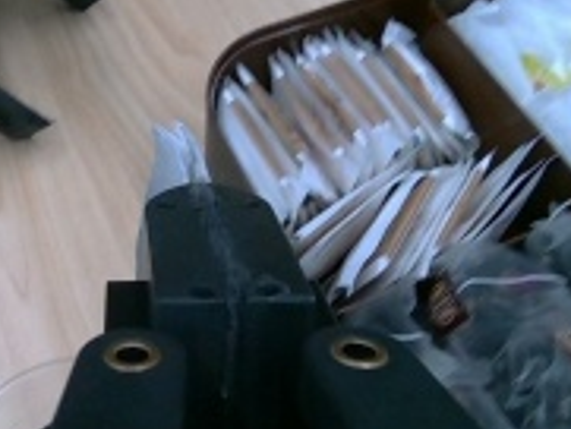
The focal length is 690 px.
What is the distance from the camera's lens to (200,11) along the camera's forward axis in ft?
1.29

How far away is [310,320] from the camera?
0.08m

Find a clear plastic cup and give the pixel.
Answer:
(7, 408)

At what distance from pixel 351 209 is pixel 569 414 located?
0.329 ft

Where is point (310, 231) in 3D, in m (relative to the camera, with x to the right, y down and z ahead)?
(0.009, 0.007, 0.275)

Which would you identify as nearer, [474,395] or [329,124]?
[474,395]

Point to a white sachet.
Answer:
(171, 156)

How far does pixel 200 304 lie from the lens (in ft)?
0.26

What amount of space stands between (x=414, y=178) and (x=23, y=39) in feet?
0.75

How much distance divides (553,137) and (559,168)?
35mm

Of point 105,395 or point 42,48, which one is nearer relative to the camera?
point 105,395

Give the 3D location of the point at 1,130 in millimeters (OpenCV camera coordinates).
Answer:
(-139, -41, 317)

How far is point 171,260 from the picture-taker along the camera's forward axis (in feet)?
0.29

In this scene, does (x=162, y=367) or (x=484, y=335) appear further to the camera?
(x=484, y=335)

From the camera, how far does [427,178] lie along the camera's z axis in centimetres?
29.0

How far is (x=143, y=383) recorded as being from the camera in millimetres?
66

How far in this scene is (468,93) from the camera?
0.34 metres

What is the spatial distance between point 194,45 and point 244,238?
0.987 ft

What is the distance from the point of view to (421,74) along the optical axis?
31.8 cm
